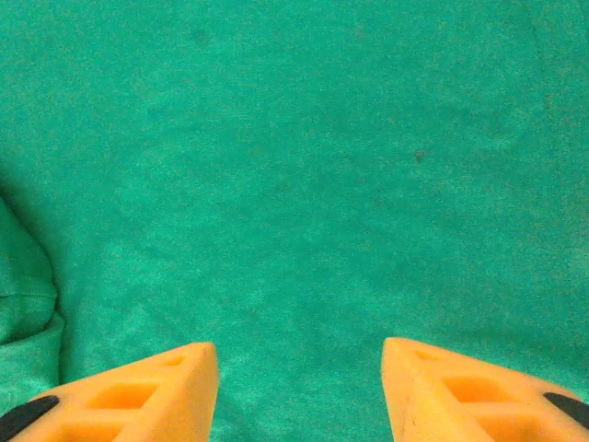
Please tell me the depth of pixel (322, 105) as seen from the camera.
19.9 cm
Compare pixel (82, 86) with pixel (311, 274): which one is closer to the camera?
pixel (311, 274)
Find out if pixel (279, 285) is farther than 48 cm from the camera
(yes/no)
no
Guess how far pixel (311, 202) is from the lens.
19.6 cm
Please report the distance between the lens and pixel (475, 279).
17.1 cm
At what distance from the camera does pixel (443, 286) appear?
17.5 cm
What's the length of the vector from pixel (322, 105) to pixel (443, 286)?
11.5 cm
